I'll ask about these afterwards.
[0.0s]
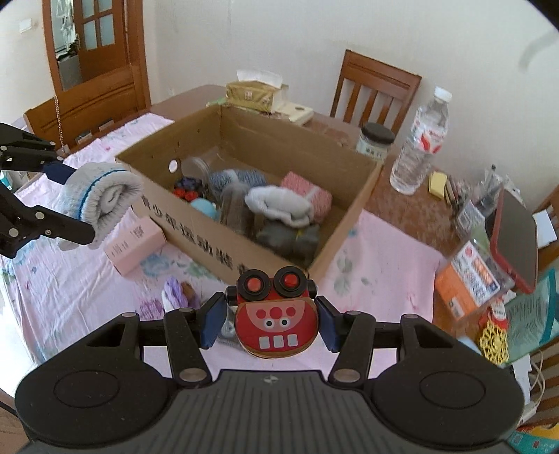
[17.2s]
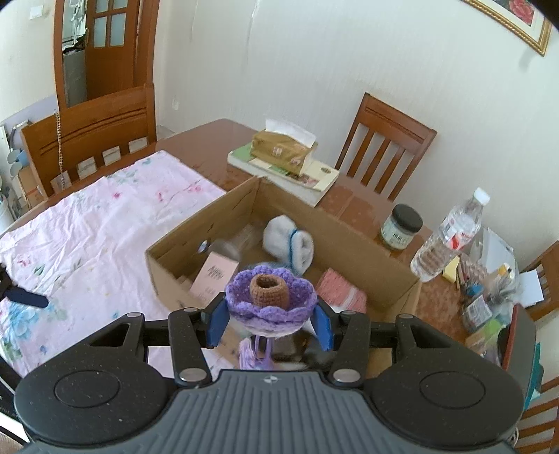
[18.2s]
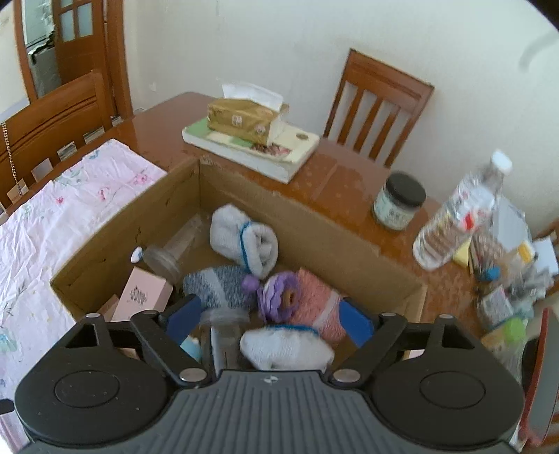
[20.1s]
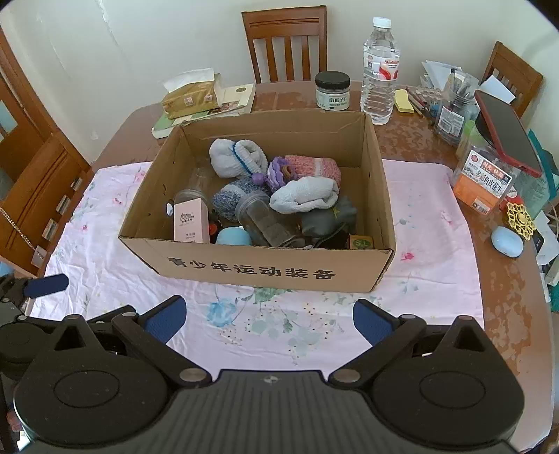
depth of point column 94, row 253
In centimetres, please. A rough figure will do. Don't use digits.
Thirty-nine centimetres
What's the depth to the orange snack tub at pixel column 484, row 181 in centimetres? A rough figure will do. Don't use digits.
Twenty-seven centimetres
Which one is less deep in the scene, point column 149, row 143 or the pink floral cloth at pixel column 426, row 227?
The pink floral cloth at pixel column 426, row 227
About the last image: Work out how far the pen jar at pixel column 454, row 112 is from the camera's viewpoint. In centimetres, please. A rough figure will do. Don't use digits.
Thirty-five centimetres
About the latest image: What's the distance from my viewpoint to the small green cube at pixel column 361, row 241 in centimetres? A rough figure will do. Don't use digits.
Twenty-eight centimetres
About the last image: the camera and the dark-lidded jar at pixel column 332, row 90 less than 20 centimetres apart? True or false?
False
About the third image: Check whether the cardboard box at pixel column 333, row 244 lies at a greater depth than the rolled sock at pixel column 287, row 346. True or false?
True
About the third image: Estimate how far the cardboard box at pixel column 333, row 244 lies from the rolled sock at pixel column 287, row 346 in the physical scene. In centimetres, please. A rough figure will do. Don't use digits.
Twelve centimetres
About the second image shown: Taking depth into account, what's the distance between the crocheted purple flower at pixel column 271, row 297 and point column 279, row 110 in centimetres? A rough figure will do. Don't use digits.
One hundred forty-five centimetres
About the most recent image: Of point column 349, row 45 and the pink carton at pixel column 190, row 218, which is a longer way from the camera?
Point column 349, row 45
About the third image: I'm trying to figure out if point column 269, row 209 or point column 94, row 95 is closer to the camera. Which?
Point column 269, row 209
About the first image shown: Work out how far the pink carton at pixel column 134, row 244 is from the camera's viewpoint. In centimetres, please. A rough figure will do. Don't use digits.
Twenty-nine centimetres
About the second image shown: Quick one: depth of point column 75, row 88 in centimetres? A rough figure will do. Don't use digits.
One hundred seventy-one centimetres
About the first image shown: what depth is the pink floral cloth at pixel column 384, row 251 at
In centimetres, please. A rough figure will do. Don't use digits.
Thirty-six centimetres
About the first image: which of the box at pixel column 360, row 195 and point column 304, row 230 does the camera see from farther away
Point column 304, row 230
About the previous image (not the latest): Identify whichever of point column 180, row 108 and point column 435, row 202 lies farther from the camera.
Point column 180, row 108
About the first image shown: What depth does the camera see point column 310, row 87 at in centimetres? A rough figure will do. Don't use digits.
One hundred twenty-three centimetres
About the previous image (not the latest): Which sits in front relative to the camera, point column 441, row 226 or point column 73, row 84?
Point column 441, row 226
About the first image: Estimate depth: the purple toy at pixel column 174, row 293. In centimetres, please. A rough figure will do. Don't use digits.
Twenty-five centimetres
